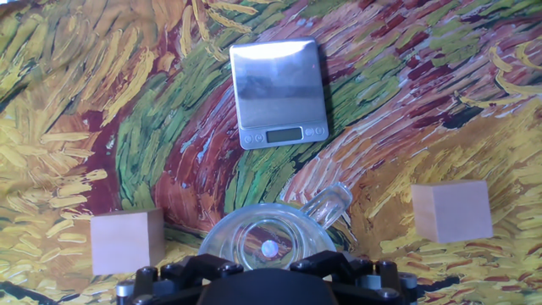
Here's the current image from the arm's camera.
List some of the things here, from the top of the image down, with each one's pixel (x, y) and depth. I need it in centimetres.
1. silver digital scale: [279, 92], 45.3 cm
2. wooden cube: [445, 212], 40.3 cm
3. wooden cube: [123, 241], 39.4 cm

